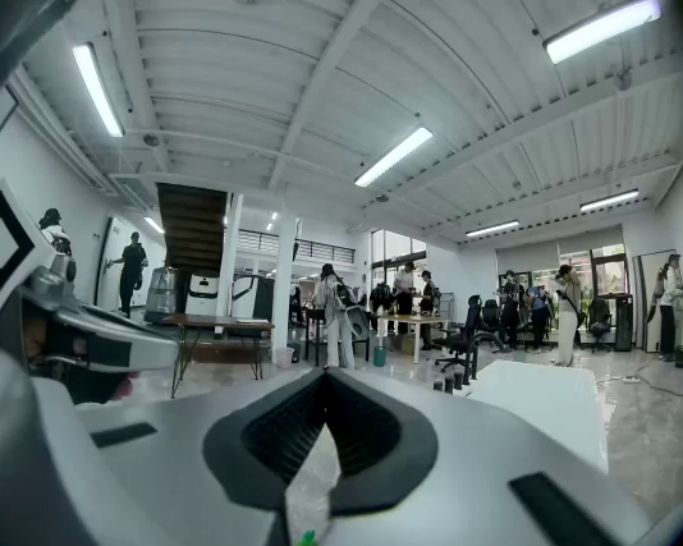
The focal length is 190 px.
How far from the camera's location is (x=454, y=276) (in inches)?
227.43

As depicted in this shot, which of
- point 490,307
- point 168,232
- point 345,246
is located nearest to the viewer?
point 168,232

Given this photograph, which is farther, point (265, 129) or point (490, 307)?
point (490, 307)

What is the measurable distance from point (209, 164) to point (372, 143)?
250.3cm

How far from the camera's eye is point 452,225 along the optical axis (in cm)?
433.4

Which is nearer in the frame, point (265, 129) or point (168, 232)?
point (265, 129)

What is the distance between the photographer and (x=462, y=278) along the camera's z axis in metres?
5.562

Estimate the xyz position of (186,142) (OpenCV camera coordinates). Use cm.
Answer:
(-210.9, -183.1, 188.8)

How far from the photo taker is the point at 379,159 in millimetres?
2121

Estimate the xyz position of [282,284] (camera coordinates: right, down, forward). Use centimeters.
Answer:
(-94.6, 18.4, 298.5)

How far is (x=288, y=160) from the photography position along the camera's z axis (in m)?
2.559

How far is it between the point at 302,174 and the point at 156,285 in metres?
3.403

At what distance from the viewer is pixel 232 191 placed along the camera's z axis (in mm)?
2857

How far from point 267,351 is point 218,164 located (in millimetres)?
3058

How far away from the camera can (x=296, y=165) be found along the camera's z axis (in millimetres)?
2676

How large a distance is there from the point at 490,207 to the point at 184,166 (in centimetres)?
575.7

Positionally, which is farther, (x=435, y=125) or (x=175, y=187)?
(x=175, y=187)

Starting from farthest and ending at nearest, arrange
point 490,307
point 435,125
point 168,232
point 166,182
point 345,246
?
point 345,246 → point 490,307 → point 168,232 → point 166,182 → point 435,125

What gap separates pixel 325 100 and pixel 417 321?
11.171 feet

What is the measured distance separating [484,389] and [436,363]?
250.0cm

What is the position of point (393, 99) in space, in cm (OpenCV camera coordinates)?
(55.8, -175.6, 155.6)

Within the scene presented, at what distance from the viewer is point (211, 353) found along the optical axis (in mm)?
2325

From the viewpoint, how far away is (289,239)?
3.167 meters
